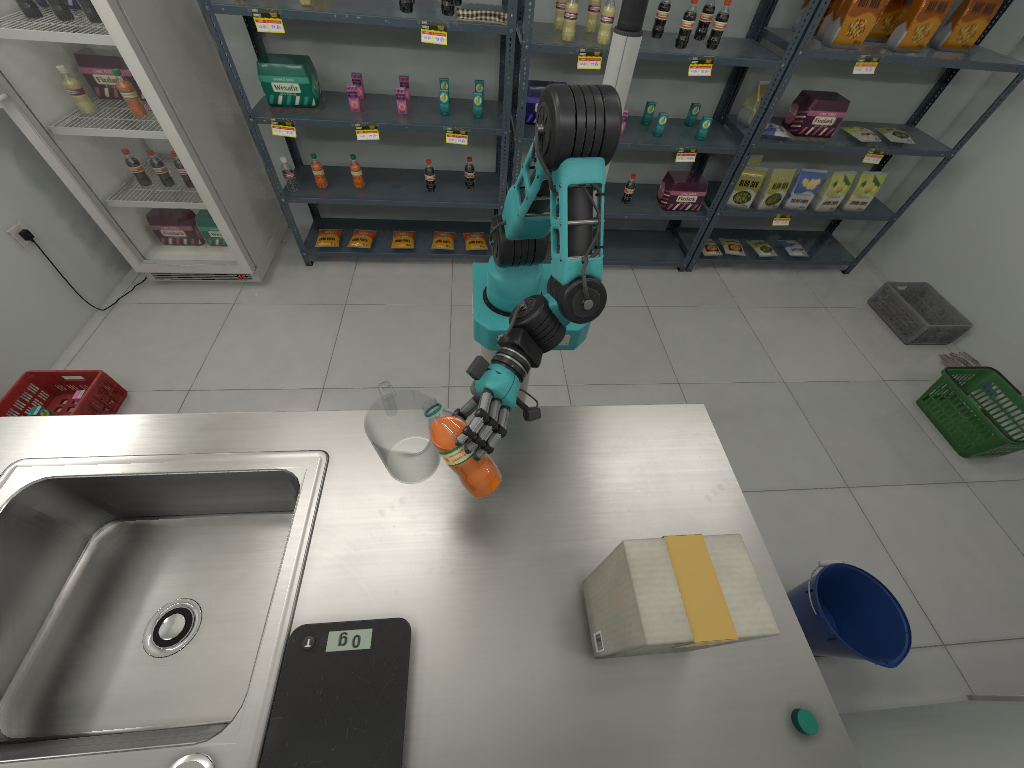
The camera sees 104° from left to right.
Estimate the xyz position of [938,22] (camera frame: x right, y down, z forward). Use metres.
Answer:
(1.918, -1.626, 1.796)

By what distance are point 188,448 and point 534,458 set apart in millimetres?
645

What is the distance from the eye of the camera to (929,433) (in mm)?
2033

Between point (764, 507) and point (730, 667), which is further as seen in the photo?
point (764, 507)

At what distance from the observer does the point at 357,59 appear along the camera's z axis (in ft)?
6.620

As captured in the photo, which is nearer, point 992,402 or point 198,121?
point 198,121

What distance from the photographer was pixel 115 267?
2247 millimetres

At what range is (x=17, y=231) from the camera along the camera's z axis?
1.754 m

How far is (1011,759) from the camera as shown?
63.0cm

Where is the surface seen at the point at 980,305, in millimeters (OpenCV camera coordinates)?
(2738, -459, 2334)

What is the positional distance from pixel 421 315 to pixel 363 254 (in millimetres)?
585

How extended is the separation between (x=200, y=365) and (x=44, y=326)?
68.5cm

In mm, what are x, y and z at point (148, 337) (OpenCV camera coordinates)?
(-1865, -239, 2049)

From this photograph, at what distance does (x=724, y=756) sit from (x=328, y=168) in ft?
9.488

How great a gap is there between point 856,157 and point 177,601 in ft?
12.755

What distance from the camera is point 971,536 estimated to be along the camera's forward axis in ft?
5.614

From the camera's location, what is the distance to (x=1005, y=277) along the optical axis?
2.223 meters

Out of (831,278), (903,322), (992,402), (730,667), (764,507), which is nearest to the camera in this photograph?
(730,667)

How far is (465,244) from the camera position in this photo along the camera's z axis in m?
2.567

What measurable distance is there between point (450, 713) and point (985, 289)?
136.88 inches

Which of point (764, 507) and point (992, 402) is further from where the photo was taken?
point (992, 402)

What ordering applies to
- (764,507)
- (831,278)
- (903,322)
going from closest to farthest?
(764,507)
(903,322)
(831,278)

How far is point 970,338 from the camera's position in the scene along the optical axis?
238.3 cm
